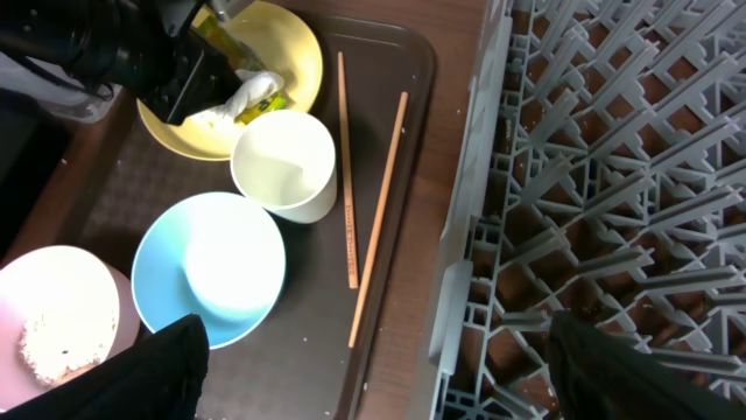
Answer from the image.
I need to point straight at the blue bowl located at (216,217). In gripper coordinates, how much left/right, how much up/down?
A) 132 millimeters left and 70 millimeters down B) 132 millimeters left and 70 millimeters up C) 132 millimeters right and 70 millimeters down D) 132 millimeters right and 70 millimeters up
A
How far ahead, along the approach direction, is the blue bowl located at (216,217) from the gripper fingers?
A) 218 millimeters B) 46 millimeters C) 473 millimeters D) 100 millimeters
A
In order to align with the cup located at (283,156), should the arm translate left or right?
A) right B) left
B
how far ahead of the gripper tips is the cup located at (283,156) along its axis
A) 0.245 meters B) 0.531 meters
A
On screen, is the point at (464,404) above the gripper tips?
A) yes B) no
B
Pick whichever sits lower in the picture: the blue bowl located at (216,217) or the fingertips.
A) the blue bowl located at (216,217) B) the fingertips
B
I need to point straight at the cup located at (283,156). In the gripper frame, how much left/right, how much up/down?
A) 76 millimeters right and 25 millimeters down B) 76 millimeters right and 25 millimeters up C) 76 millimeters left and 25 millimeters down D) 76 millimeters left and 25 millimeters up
C
